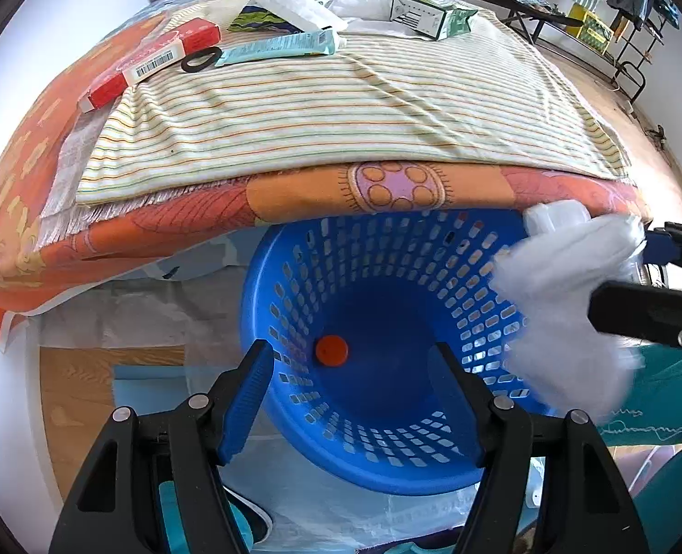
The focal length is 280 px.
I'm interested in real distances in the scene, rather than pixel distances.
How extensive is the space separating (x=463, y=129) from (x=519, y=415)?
0.571 feet

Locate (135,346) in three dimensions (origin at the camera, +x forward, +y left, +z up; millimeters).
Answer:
(399, 371, -126)

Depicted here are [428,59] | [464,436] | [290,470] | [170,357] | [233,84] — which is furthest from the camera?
[170,357]

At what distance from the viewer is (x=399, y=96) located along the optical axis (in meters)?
0.164

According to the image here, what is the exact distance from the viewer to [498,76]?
0.636ft

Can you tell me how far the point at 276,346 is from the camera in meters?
0.206

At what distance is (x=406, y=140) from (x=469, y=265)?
0.185 meters

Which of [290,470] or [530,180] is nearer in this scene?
[530,180]

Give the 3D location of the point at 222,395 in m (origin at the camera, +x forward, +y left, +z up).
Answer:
(0.078, 0.038, -0.037)

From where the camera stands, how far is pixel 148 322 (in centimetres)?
41.4

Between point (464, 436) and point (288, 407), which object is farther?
point (288, 407)

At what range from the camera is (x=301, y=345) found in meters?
0.320

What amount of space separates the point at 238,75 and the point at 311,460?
0.264 m

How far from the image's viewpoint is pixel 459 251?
28.9cm

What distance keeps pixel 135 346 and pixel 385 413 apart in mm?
437

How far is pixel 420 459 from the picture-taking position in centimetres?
17.4

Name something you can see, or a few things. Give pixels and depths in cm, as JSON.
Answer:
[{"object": "cap", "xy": [331, 351], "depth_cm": 38.2}]

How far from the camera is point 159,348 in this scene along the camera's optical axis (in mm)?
400
